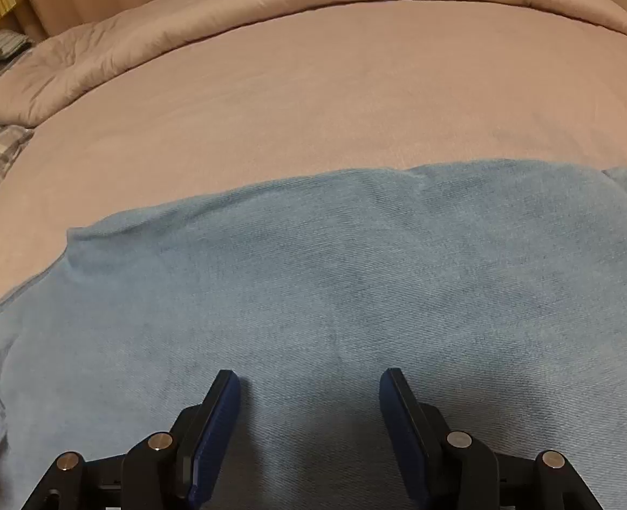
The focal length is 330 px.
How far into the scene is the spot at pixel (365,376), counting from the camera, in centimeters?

10.5

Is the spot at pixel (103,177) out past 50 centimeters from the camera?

no

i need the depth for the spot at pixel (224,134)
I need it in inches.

9.4

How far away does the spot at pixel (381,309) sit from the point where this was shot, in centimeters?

11.6

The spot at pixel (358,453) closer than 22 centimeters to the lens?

yes

